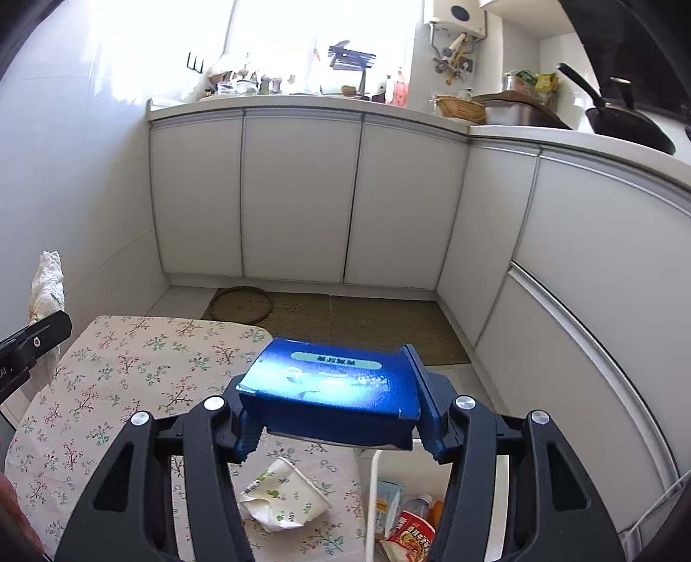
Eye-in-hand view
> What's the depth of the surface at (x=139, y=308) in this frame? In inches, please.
32.3 inches.
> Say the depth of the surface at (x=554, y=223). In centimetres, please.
Roughly 44.2 centimetres.
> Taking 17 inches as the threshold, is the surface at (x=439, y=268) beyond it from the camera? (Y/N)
Y
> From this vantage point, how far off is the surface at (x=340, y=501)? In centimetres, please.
About 24.3 centimetres.
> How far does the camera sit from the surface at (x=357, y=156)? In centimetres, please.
81.5 centimetres, roughly.
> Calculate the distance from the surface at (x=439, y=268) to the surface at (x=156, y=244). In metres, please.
Straight line: 1.185 metres.
